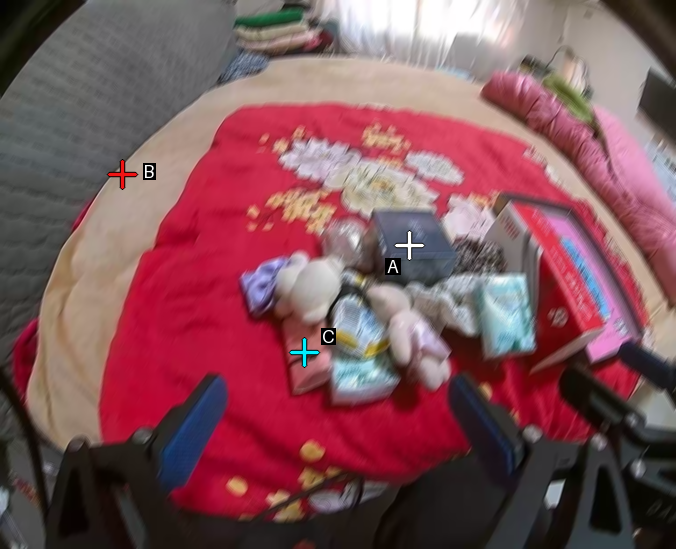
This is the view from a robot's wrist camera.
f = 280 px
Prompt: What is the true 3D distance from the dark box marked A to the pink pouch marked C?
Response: Straight line: 13.7 cm.

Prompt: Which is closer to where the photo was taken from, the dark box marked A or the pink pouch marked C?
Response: Closer: the pink pouch

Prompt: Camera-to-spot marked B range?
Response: That's 43.0 cm.

